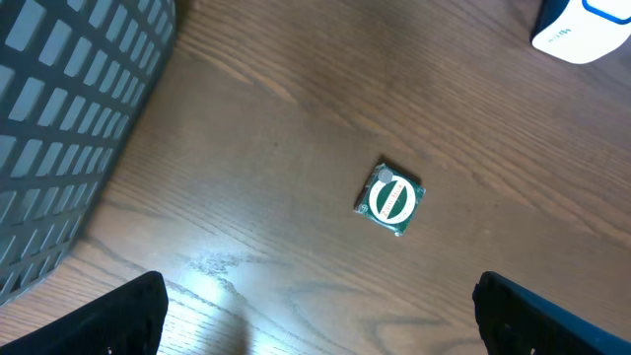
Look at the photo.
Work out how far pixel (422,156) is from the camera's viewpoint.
40.7cm

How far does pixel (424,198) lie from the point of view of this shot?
40.7cm

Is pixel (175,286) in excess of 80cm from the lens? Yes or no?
no

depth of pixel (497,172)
41.9cm

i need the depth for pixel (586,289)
43.3cm

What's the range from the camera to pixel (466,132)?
41.5cm

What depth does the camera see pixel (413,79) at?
40.7cm

